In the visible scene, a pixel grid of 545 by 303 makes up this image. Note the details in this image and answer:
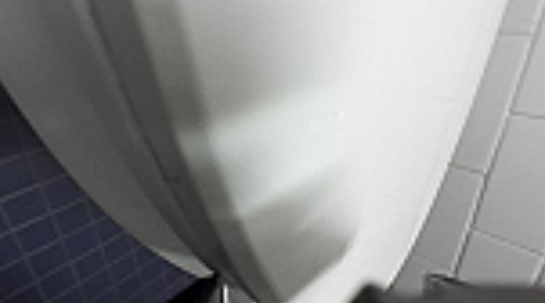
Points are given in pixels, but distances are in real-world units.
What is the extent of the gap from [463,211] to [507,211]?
4.6 centimetres

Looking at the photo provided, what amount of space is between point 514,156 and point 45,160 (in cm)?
60.8

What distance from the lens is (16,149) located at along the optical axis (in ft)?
1.390

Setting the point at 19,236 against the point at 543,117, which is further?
the point at 19,236

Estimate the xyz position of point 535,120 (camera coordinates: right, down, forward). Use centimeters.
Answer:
(27.9, -3.2, 35.4)

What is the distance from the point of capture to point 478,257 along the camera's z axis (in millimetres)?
439

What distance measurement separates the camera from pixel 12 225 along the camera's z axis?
439mm

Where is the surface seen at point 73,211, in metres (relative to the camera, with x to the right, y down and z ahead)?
(-0.320, 0.096, 0.504)

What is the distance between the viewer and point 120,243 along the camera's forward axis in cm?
58.8

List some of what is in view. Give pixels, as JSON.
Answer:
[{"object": "lid", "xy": [341, 91]}]

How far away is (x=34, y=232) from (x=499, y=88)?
64.0 cm

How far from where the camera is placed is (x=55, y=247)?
494 mm

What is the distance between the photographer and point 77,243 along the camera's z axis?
52.0 centimetres

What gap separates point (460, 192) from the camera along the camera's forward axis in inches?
16.71

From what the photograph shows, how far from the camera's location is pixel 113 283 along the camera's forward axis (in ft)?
1.951

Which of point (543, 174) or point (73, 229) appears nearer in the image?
point (543, 174)

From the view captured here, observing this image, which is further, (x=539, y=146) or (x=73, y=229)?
(x=73, y=229)

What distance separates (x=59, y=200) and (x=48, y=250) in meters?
0.083
